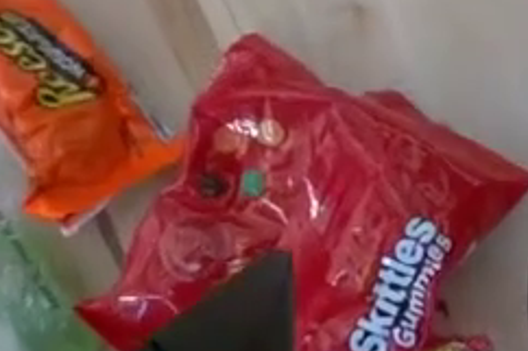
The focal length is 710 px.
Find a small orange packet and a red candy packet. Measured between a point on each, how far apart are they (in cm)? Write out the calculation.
Small orange packet: at (27, 62), depth ~ 16.6 cm
Red candy packet: at (328, 177), depth ~ 14.9 cm
Gap across the image ~ 7.6 cm
Depth gap = 16.6 - 14.9 = 1.7 cm
Straight-line distance = sqrt(gap across the image**2 + depth gap**2) = sqrt(7.6**2 + 1.7**2) = 7.8 cm
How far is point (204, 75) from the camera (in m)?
0.176
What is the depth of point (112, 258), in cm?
17.7
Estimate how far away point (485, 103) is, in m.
0.167
